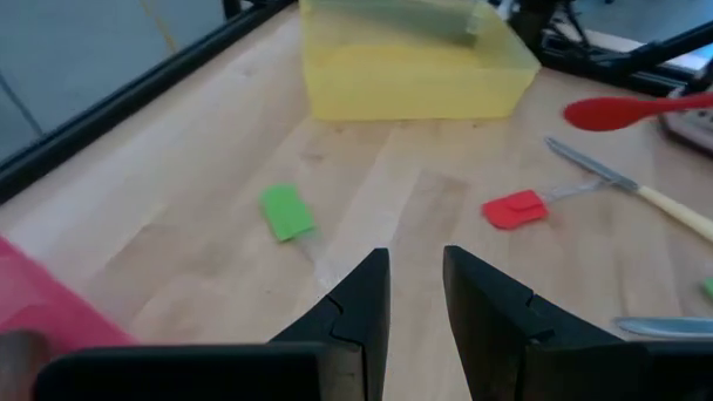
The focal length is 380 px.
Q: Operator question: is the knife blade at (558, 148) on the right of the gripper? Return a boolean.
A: True
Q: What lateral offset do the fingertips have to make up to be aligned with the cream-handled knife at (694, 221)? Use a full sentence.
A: The horizontal offset in the image from the tool tip to the cream-handled knife at (694, 221) is 293 millimeters to the right.
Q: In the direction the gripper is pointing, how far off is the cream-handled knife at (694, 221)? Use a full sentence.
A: Along the tool axis, the cream-handled knife at (694, 221) sits beyond the tool tip by 235 millimeters.
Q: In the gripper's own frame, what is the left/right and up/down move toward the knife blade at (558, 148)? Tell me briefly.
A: It's 190 millimeters to the right and 41 millimeters down.
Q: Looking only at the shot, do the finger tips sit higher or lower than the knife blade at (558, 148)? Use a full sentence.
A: In the shot, the finger tips appear lower than the knife blade at (558, 148).
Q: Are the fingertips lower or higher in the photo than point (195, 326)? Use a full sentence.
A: The fingertips are higher in the photo.
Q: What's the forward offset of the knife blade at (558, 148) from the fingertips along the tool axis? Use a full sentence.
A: Projected onto the approach axis, the distance from the fingertips to the knife blade at (558, 148) comes to 320 millimeters.
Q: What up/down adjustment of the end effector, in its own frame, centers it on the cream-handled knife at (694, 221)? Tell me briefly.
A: It's 92 millimeters down.
